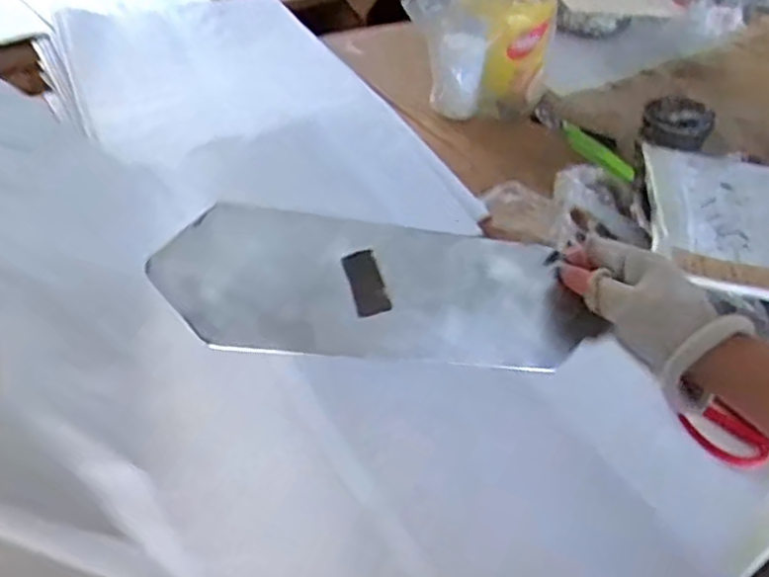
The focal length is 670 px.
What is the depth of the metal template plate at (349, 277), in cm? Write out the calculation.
Endpoints: (144, 268), (585, 304)
Physical span ~ 31.5 cm
Span in the image = sqrt((585 - 144)**2 + (304 - 268)**2) = 442 px
Depth = focal length * physical span / span in the image = 670 * 31.5 / 442 = 47.7 cm
